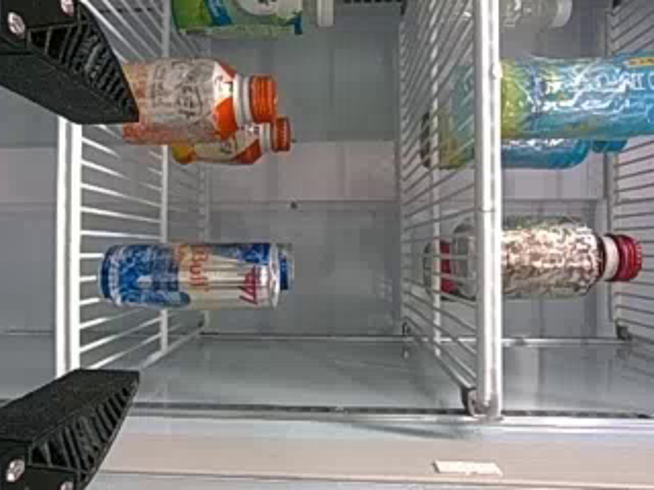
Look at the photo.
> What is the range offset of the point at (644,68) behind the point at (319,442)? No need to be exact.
52 mm
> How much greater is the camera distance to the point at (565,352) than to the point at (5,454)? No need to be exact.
446 mm
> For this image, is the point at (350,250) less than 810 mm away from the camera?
yes
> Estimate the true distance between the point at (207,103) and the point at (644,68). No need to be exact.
326 mm
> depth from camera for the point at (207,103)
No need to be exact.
335 mm
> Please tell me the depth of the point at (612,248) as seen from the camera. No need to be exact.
348 mm
